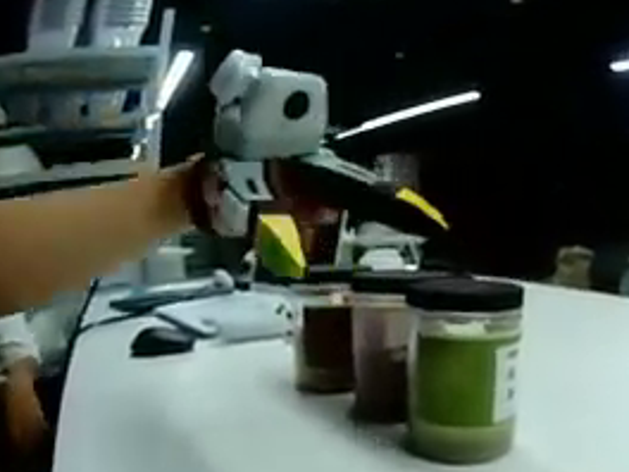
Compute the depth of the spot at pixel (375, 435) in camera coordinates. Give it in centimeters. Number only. 37.3
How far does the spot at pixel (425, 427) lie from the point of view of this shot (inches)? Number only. 12.6
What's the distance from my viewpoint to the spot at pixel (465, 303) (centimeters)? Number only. 30.8
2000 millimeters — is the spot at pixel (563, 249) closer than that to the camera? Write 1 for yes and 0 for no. 0
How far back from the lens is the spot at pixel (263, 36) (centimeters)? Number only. 416.1
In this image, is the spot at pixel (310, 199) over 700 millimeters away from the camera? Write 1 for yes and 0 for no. 0
